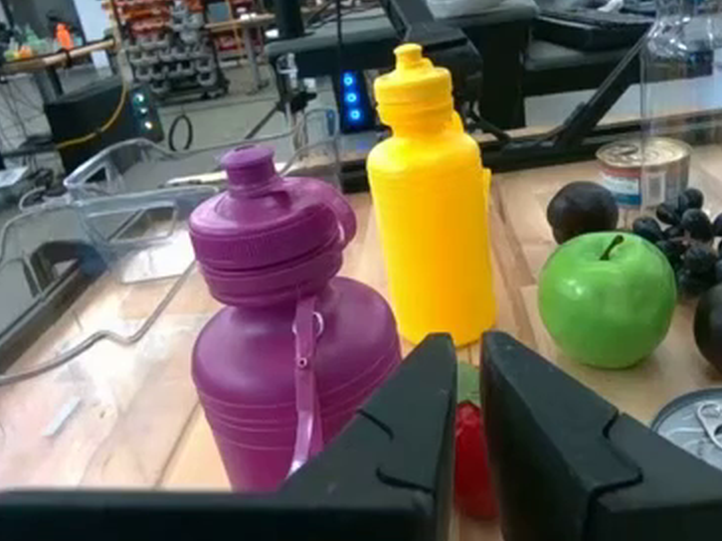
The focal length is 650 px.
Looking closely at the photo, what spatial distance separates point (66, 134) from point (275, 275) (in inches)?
197.20

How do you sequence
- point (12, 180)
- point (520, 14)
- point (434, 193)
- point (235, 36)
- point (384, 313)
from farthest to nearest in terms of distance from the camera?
point (235, 36) → point (12, 180) → point (520, 14) → point (434, 193) → point (384, 313)

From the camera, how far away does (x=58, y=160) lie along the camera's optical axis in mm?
5009

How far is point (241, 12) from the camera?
488.0 centimetres

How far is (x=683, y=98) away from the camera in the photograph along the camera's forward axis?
0.433 m

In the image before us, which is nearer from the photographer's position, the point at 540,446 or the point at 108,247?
the point at 540,446

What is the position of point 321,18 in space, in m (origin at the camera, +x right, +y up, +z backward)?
(-0.074, 0.477, -1.207)

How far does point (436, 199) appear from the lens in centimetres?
38.6

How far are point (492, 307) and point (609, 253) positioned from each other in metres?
0.100

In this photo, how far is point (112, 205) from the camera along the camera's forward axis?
0.635 metres

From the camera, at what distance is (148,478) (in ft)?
1.243

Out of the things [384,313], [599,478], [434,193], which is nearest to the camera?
[599,478]

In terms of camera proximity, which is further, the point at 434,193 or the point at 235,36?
the point at 235,36

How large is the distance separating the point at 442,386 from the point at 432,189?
1.013ft

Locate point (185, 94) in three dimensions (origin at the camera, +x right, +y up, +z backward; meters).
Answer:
(-1.402, 1.422, -5.241)

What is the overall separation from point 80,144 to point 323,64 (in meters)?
4.158

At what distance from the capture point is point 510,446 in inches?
3.37

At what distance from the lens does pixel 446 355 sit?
9.5 cm

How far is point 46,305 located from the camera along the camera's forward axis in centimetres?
59.2

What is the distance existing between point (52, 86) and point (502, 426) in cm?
541.8

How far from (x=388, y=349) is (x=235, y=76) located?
5.412m

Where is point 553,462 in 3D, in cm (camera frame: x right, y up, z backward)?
(2.1, -2.1, -6.9)

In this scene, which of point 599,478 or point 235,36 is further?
point 235,36
